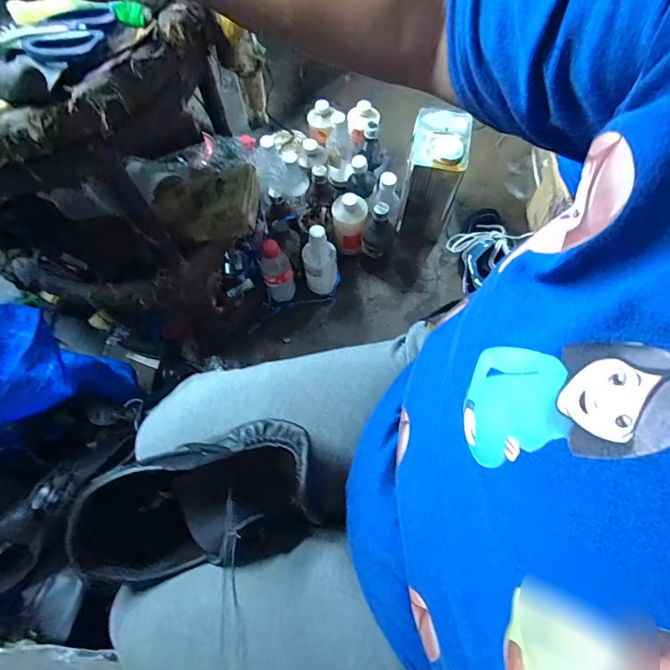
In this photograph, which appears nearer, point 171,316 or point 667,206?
point 667,206

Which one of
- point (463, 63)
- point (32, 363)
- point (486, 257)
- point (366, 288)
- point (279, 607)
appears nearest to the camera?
point (463, 63)

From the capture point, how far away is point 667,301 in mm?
144

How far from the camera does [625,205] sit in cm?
14.7

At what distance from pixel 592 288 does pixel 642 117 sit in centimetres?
6.1

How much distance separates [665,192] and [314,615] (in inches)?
13.33

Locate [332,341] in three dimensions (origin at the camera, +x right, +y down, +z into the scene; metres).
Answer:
(-0.005, 0.013, 0.893)

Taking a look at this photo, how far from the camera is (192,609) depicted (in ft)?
1.053

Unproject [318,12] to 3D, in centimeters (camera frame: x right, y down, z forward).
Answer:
(-1.0, -20.0, 25.4)

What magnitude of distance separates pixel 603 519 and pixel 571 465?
2.0 cm

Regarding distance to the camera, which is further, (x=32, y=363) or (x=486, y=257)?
(x=486, y=257)

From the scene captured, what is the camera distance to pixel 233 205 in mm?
585

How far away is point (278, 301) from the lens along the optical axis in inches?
35.40

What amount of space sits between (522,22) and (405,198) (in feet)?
2.347

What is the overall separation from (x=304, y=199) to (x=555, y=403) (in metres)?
0.794

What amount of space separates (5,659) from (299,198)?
0.830 meters

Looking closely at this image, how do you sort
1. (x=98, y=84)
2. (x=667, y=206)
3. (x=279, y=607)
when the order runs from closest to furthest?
(x=667, y=206) → (x=279, y=607) → (x=98, y=84)

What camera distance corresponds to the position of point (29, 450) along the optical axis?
655 mm

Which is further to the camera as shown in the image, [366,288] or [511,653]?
[366,288]

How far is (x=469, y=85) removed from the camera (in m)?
0.247

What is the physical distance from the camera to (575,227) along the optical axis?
16.3 centimetres

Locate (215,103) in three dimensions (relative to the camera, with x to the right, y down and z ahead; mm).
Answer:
(-195, -378, 673)

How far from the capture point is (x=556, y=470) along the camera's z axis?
16.1 cm
